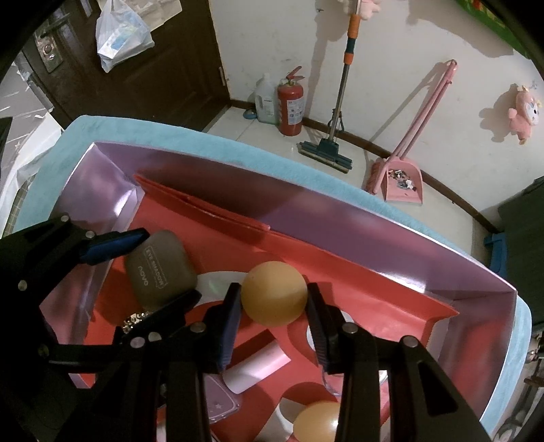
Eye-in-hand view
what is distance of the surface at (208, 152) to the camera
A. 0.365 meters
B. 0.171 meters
B. 0.171 meters
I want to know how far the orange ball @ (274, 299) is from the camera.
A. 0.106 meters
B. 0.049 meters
A. 0.106 meters
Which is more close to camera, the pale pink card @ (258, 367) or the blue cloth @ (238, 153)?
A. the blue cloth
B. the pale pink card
B. the pale pink card
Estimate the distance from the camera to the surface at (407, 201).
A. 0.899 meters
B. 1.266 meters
A. 0.899 meters
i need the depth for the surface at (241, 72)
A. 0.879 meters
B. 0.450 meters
A. 0.879 meters
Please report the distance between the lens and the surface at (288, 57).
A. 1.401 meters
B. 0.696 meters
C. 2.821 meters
B. 0.696 meters
